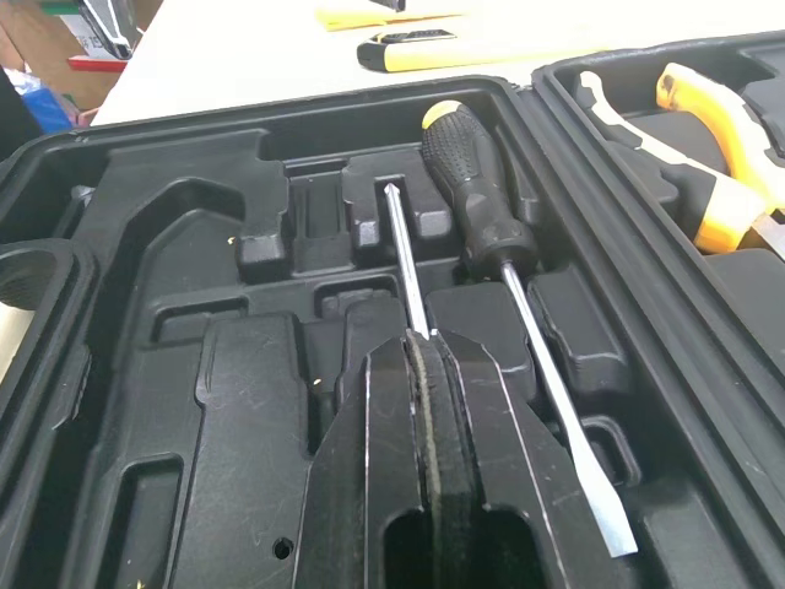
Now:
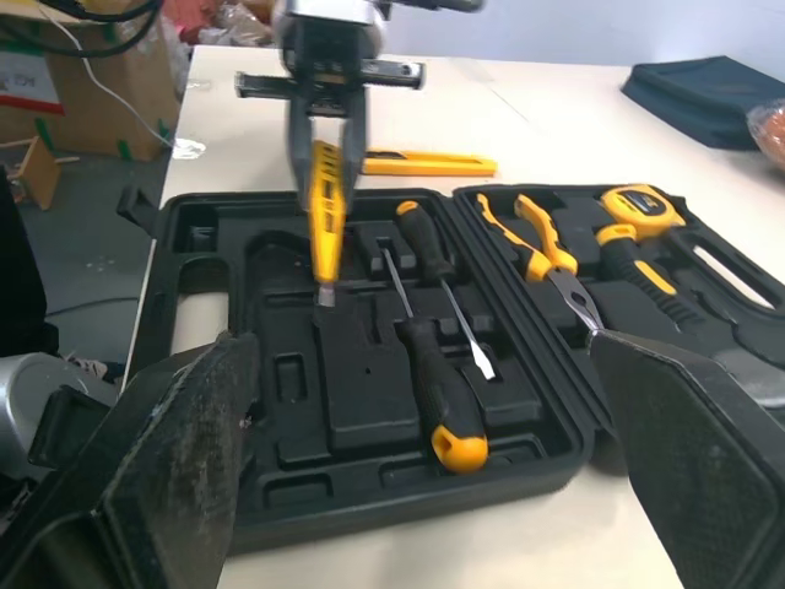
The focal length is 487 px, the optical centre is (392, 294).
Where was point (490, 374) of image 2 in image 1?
[622, 545]
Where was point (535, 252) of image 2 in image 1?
[717, 177]
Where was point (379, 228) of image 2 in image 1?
[387, 161]
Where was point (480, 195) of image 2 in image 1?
[586, 75]
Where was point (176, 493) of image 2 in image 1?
on the gripper
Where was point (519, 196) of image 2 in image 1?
[667, 68]
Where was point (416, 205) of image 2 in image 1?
[457, 106]
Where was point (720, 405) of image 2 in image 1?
on the gripper
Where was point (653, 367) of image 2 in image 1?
on the gripper
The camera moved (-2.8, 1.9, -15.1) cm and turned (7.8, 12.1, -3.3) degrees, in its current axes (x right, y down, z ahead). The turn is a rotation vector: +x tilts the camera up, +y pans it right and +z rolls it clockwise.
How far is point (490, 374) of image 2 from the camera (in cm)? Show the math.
In image 1: (622, 545)
Lens distortion: small
Corrected for the turn = (622, 545) rotated by (-7.8, -12.1, 3.3) degrees = (503, 624)
Disparity in y = 624 - 374 = 250 px
Pixels from centre = 624 - 294 = 330 px
Depth = (focal length * move down - pixels from centre * move ahead) / disparity = (487 * 1.9 - 330 * (-15.1)) / 250 = (925.3 - (-4983)) / 250 = 5908.3 / 250 = 23.6 cm
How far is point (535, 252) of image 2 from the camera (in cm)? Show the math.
In image 1: (717, 177)
Lens distortion: small
Corrected for the turn = (717, 177) rotated by (-7.8, -12.1, 3.3) degrees = (584, 268)
Disparity in x = 584 - 535 = 49 px
Pixels from centre = 584 - 392 = 192 px
Depth = (focal length * move right - pixels from centre * move ahead) / disparity = (487 * (-2.8) - 192 * (-15.1)) / 49 = (-1363.6 - (-2899.2)) / 49 = 1535.6 / 49 = 31.3 cm
